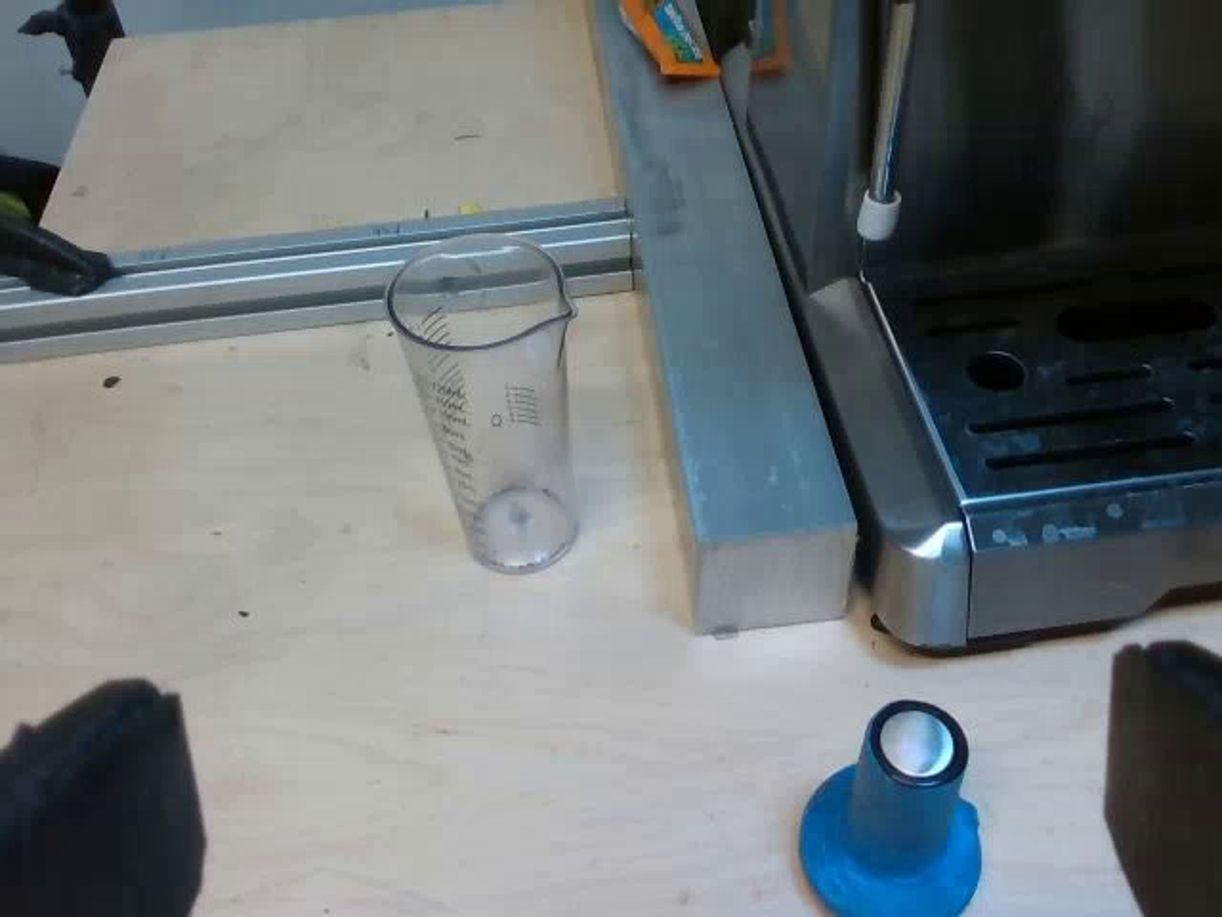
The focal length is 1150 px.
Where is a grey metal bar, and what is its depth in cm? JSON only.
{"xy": [736, 383], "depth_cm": 39.9}
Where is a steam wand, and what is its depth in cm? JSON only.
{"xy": [883, 134], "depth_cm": 37.7}
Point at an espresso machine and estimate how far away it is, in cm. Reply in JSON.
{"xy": [1070, 230], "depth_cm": 42.3}
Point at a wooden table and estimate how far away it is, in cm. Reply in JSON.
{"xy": [287, 574], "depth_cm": 41.7}
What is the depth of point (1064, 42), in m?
0.369
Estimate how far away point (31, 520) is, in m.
0.441
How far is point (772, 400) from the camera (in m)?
0.392
